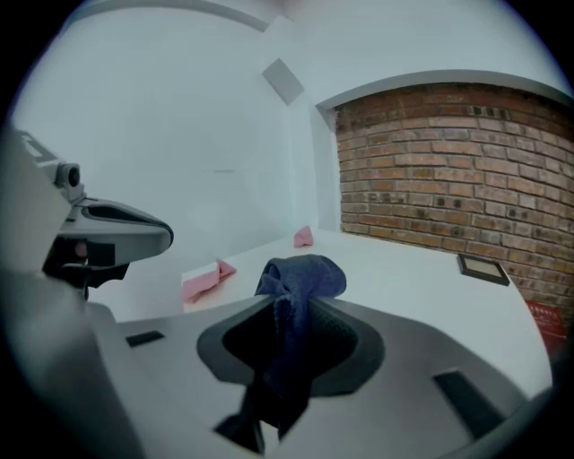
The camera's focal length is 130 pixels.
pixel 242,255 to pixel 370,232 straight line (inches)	25
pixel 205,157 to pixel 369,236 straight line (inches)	33
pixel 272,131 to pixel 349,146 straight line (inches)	16
